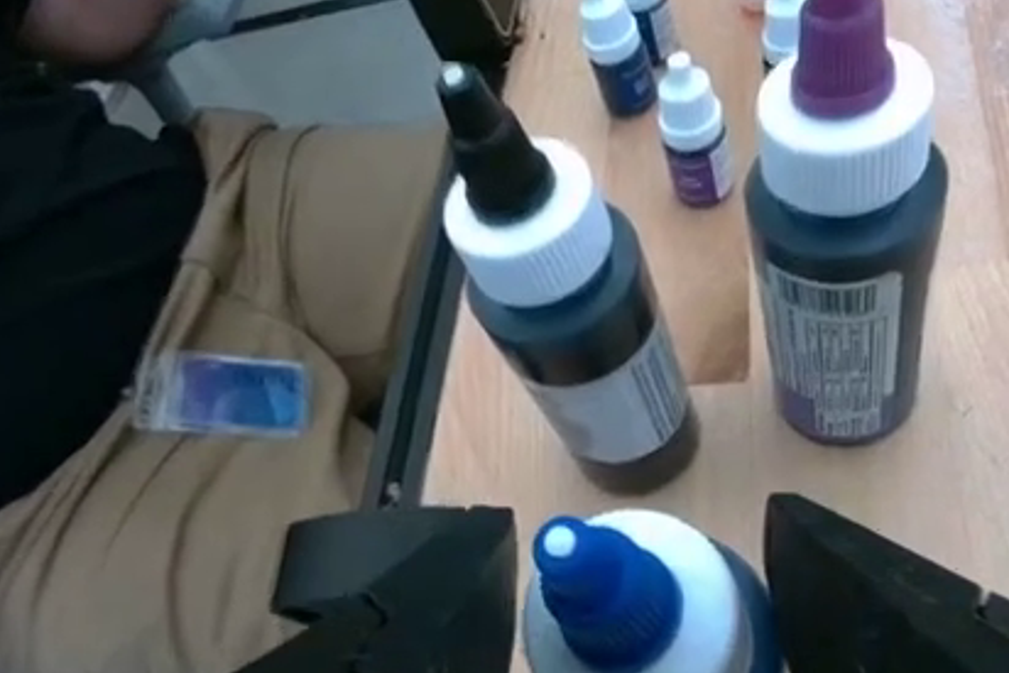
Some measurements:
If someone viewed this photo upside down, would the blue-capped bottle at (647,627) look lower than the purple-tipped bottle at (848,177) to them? no
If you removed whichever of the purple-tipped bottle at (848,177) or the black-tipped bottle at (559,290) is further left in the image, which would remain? the purple-tipped bottle
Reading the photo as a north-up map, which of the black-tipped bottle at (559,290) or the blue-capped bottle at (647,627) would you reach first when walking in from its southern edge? the blue-capped bottle
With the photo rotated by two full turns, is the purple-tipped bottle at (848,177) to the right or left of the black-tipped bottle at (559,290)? right
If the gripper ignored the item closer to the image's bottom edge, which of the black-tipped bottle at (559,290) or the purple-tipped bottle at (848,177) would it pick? the purple-tipped bottle
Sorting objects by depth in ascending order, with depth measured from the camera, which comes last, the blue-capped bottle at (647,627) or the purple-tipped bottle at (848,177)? the purple-tipped bottle
